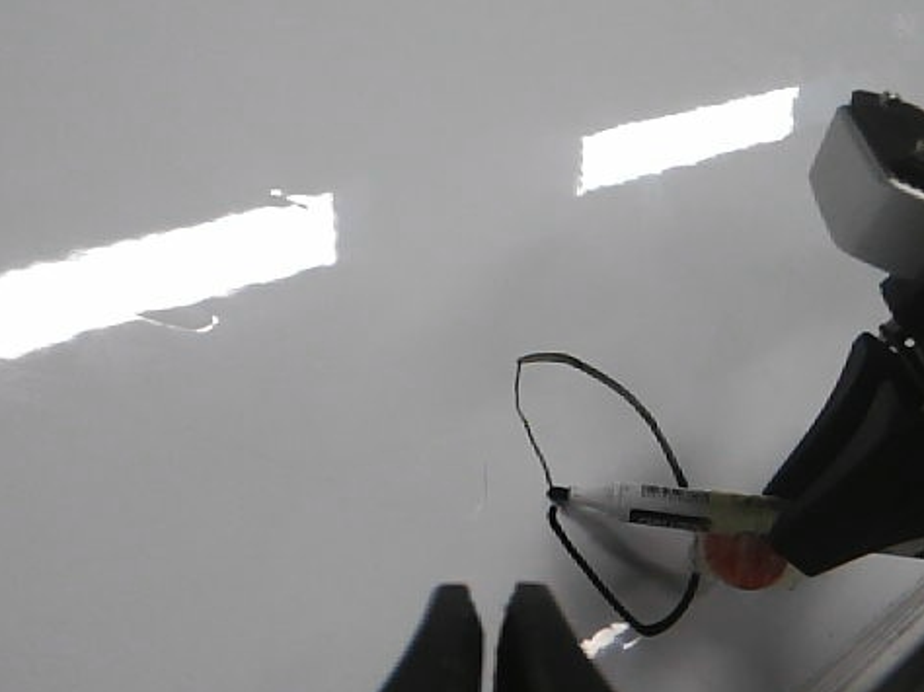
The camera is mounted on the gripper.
Does the board located at x=162, y=535 appear on the left or right relative to the tool tip?
left

How far to go forward till I'm level with the board located at x=162, y=535? Use mm. Leave out the unit.
149

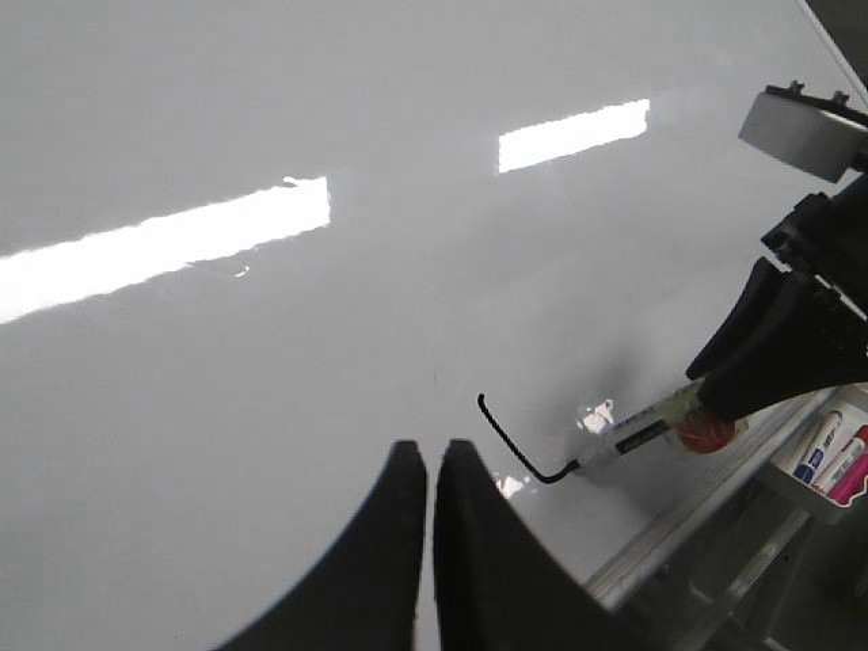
Does the whiteboard located at x=246, y=408 appear on the left or right relative to the tool tip?
left

How far to go forward till I'm level with the taped marker located at x=638, y=437? Use mm. Leave out the unit.
195

